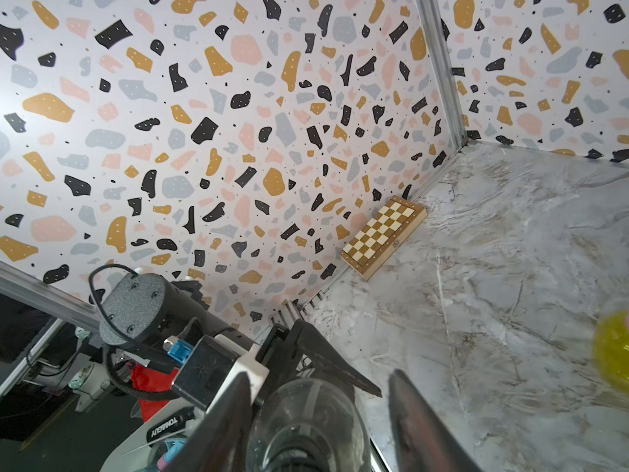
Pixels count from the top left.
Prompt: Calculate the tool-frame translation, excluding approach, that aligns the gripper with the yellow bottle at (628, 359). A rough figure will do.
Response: right by 37 centimetres / down by 18 centimetres

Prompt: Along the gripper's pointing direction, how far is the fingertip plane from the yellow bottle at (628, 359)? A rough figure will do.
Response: 16 centimetres

